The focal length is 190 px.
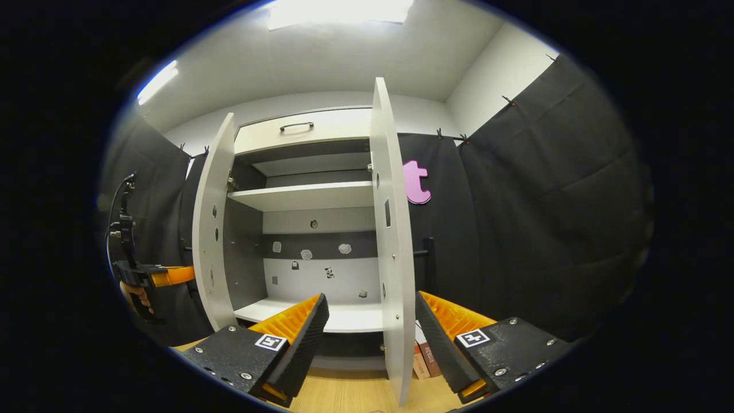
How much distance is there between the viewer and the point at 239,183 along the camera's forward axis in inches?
22.69

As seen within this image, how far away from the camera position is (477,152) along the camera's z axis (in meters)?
1.117

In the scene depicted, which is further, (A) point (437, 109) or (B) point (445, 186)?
(A) point (437, 109)

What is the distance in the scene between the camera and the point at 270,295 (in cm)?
70.8

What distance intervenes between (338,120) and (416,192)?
690 mm

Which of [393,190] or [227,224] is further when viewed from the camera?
[227,224]

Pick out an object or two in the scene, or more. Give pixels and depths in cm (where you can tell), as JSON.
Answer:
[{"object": "white shelf", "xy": [304, 197], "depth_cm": 61.0}, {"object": "drawer", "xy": [304, 129], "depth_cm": 54.9}, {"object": "wooden floor", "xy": [350, 396]}, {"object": "cabinet", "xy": [307, 223], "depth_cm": 81.4}]

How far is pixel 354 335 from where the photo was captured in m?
0.489

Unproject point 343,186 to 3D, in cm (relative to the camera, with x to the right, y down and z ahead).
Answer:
(-7.3, -8.3, 54.7)

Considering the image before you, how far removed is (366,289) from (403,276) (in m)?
0.646

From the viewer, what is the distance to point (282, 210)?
78.5 centimetres

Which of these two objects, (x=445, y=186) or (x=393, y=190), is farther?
(x=445, y=186)

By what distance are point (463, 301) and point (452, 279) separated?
0.637ft

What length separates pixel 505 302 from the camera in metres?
0.685

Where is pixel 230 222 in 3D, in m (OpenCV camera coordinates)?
(-0.496, 0.046, 0.528)

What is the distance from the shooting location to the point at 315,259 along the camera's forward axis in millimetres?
777

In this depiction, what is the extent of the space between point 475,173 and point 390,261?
1.206m

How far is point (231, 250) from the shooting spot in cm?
51.4
